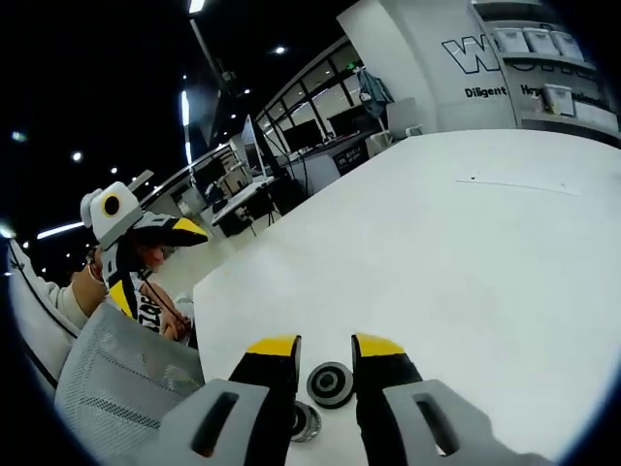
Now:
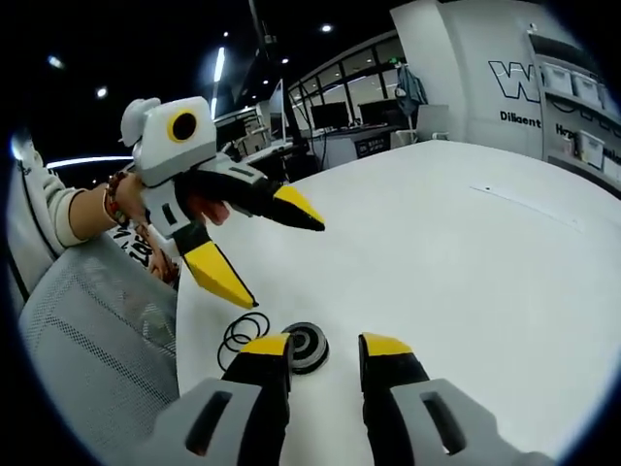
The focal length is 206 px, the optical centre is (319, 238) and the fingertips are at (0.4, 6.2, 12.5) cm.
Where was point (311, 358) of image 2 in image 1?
[341, 395]
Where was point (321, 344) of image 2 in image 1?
[348, 380]
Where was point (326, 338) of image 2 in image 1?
[351, 373]
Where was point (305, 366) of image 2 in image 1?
[337, 403]
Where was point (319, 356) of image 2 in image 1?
[348, 392]
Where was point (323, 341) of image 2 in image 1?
[349, 377]
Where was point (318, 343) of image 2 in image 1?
[345, 380]
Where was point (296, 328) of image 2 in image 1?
[324, 368]
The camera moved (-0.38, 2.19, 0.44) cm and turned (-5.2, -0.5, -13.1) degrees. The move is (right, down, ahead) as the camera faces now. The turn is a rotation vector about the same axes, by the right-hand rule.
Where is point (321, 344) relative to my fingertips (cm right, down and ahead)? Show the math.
Same point in image 1: (348, 380)
Lens distortion: too large to triangulate
Depth: about 14.3 cm
Right of the camera: about 0.1 cm
Down from the camera: about 8.1 cm
From the fingertips = (right, down, depth) - fingertips = (0.1, 8.1, 14.3) - (0.4, 6.2, 12.5) = (-0.3, 1.9, 1.8) cm
Between the fingers? no
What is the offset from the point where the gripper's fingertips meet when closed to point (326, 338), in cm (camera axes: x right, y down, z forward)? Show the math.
Same point in image 1: (351, 373)
Lens distortion: too large to triangulate
Depth: about 16.5 cm
Right of the camera: about 0.6 cm
Down from the camera: about 8.8 cm
From the fingertips = (right, down, depth) - fingertips = (0.6, 8.8, 16.5) - (0.4, 6.2, 12.5) = (0.2, 2.6, 4.0) cm
Between the fingers? no
